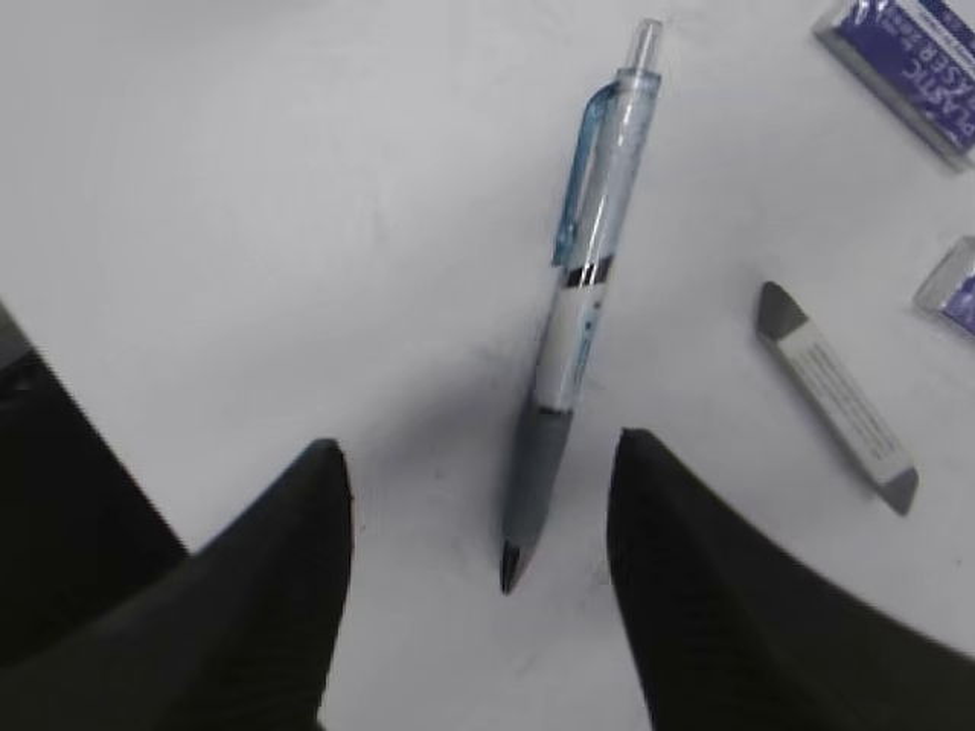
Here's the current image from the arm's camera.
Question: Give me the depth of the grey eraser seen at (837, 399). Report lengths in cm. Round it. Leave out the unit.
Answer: 18

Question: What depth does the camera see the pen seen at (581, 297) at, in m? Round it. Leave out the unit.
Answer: 0.17

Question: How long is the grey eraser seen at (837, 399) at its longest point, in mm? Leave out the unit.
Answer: 64

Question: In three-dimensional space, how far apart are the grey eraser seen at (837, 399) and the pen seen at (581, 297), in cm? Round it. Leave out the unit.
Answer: 7

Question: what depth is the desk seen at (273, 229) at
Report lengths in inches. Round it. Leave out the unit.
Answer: 7

